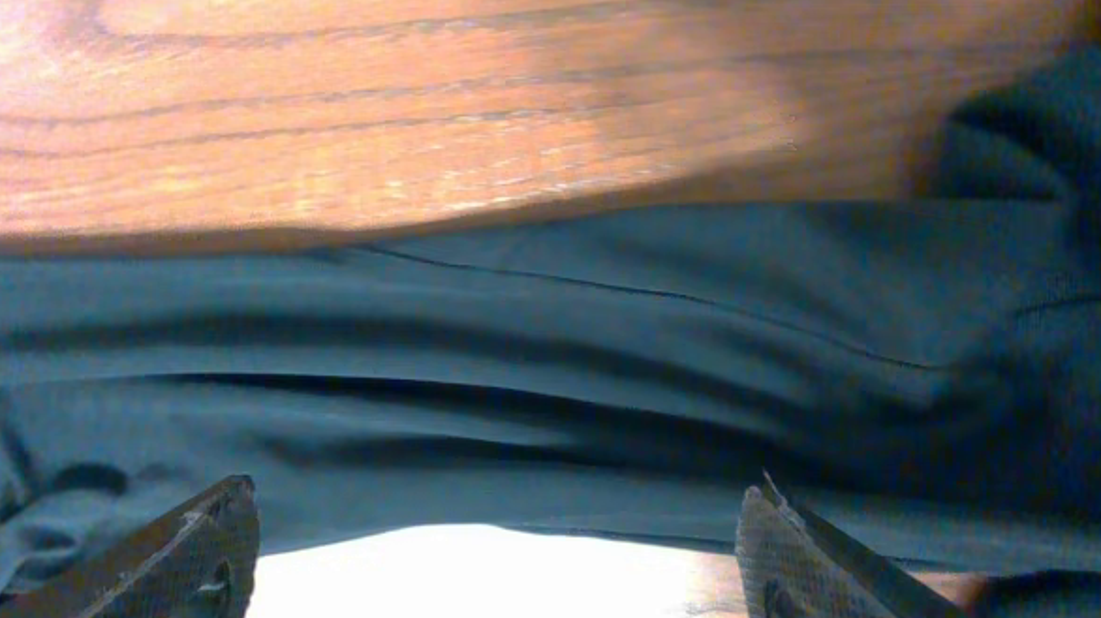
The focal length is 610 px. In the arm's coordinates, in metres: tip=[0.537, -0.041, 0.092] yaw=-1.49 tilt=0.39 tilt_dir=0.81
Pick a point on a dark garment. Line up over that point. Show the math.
Dark garment: at (553, 376)
Spot straight below the gripper: (586, 374)
Error right in the image ~ -0.010 m
Error up in the image ~ -0.002 m
Image right, in the arm's axes = (cos(yaw), sin(yaw)) = (cos(-1.49), sin(-1.49)) = (0.081, -0.997)
Image up, in the arm's axes = (-sin(yaw), cos(yaw)) = (0.997, 0.081)
Move = error right * image right + error up * image up = -0.010 * (0.081, -0.997) + (-0.002) * (0.997, 0.081) = (-0.003, 0.010) m
Target = tip + move = (0.537, -0.041) + (-0.003, 0.010) = (0.534, -0.031) m
Distance to move = sqrt((-0.003)**2 + 0.010**2) = 0.010 m
Already lined up (within 0.02 m)? 0.010 < 0.02, so yes
